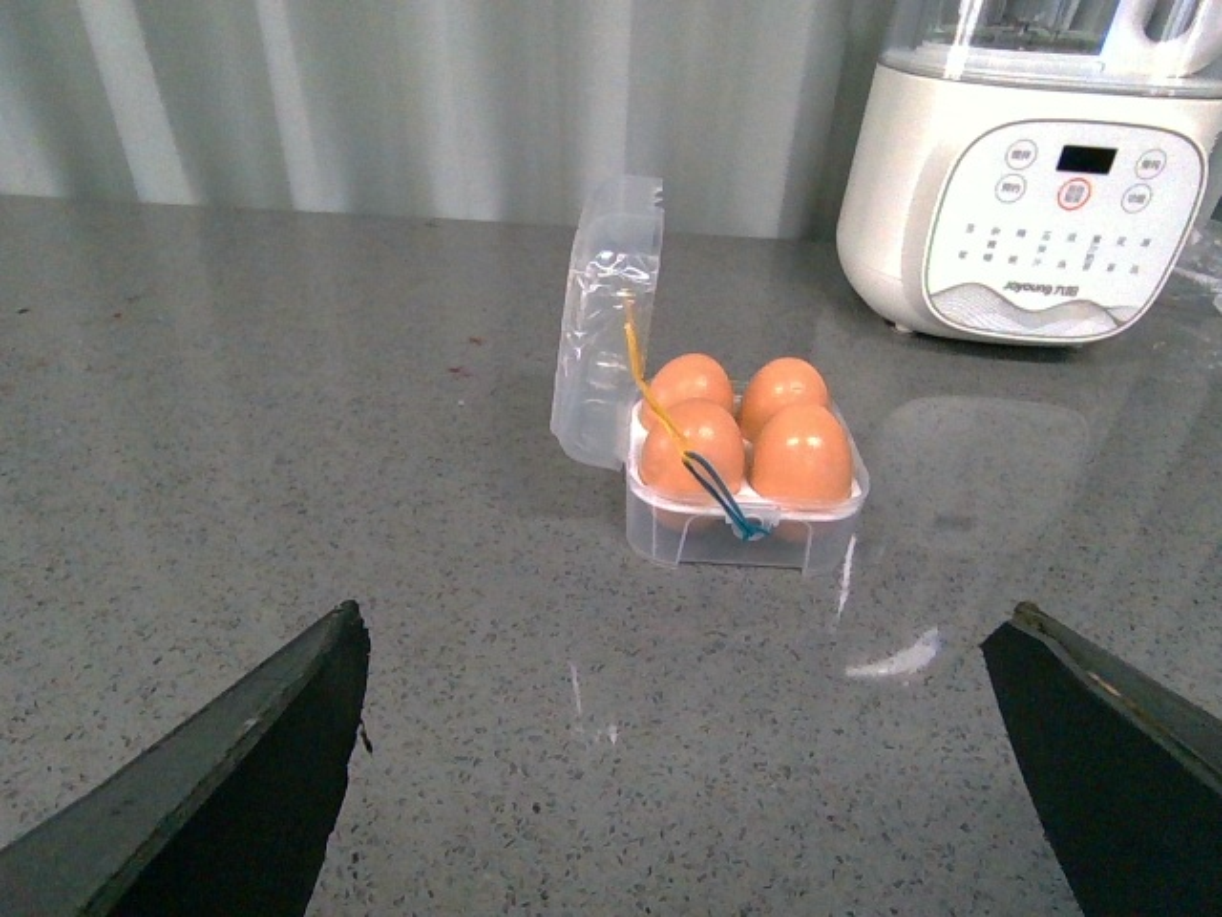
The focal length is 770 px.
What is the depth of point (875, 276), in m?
0.53
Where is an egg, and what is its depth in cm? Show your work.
Position in the image: (804, 453)
Edges: (801, 404), (801, 505)
Size in pixels = 505 - 404 = 101 px
Real size ≈ 4.2 cm
Distance = focal length * real size / size in pixels = 770 * 4.2 / 101 = 32.0 cm
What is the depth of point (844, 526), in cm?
30.7
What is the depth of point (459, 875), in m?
0.20
